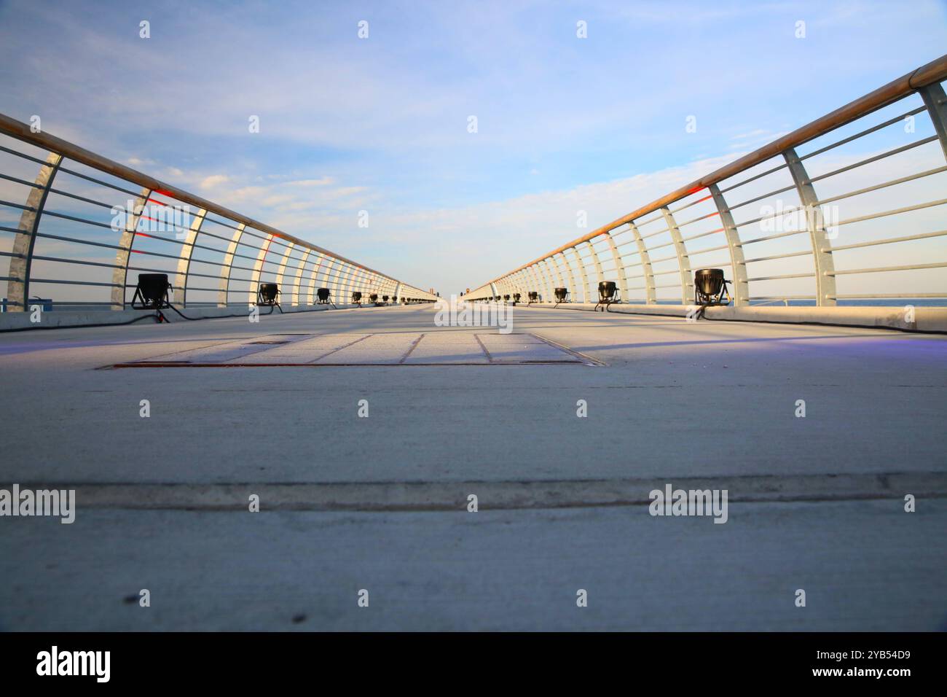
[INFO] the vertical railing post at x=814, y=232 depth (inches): 164.2
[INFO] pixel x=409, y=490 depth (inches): 51.6
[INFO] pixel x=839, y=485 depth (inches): 52.3
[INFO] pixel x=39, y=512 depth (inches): 50.3
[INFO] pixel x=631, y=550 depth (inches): 47.1
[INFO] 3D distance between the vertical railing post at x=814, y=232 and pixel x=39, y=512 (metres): 4.413
